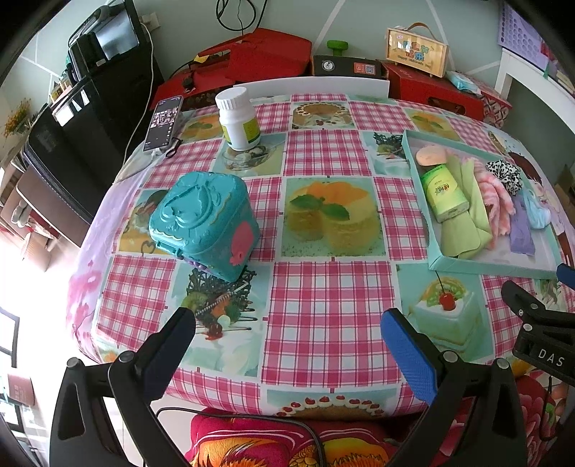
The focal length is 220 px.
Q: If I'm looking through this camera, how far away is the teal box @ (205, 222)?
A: around 157 millimeters
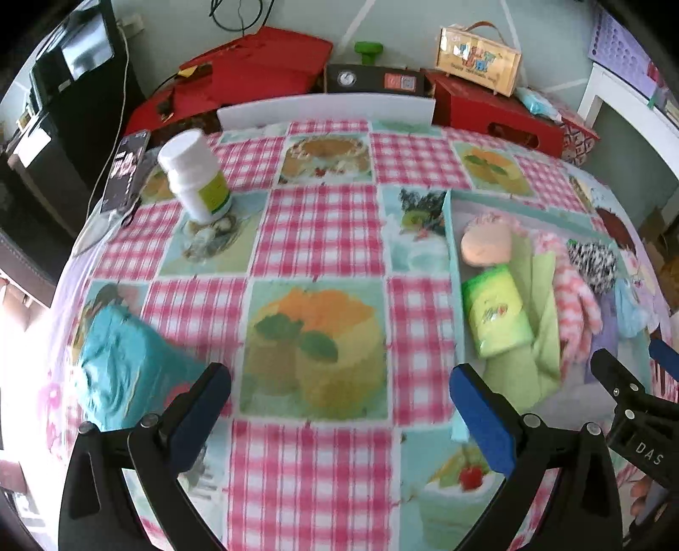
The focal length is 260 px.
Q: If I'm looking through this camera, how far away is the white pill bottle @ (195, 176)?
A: around 207 millimeters
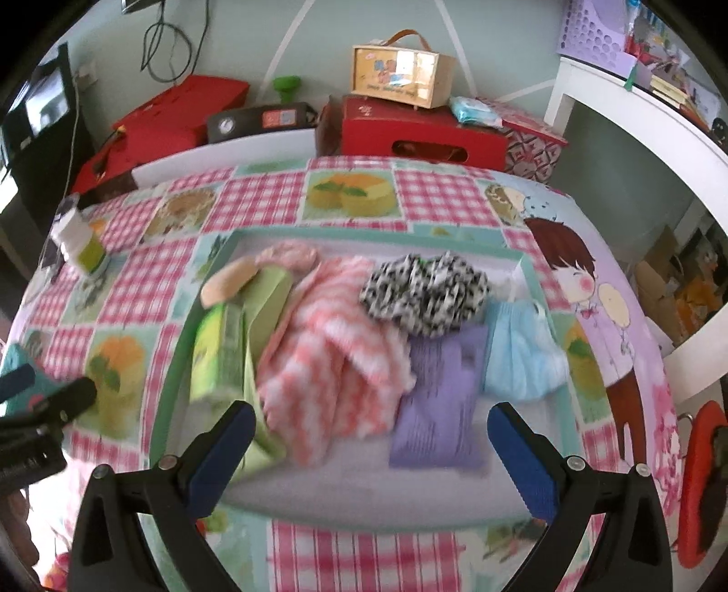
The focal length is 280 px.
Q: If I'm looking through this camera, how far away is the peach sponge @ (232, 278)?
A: around 184 millimeters
